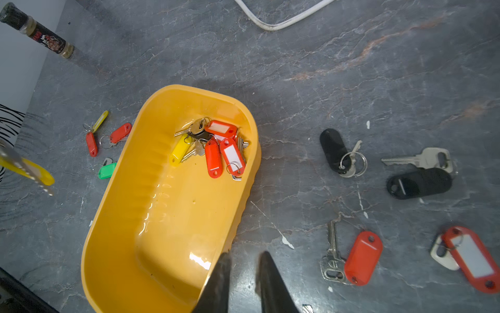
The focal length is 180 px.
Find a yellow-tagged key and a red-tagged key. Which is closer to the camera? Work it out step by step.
Yellow-tagged key: at (181, 148), depth: about 26.0 cm
Red-tagged key: at (362, 261), depth: about 16.9 cm
Depths: 16.9 < 26.0
Closer to the camera: red-tagged key
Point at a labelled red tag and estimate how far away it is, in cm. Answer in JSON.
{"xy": [122, 132], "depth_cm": 31.8}
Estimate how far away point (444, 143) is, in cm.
16.9
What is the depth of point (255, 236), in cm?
20.9
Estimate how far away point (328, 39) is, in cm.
22.8
